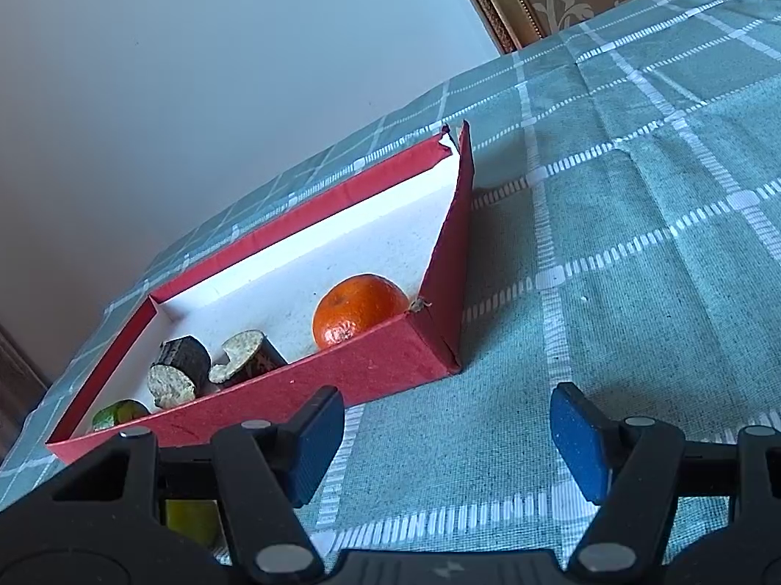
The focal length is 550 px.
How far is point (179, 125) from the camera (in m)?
0.89
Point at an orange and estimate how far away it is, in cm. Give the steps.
Position in the image: (361, 302)
Edge pixels: (312, 326), (395, 285)
Size in pixels = √((395 - 312)² + (326 - 285)²) = 93 px
Physical size ≈ 4.2 cm
Distance from the camera = focal length · physical size / size in pixels = 550 · 4.2 / 93 = 24.8 cm
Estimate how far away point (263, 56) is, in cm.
86.2
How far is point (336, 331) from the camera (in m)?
0.23
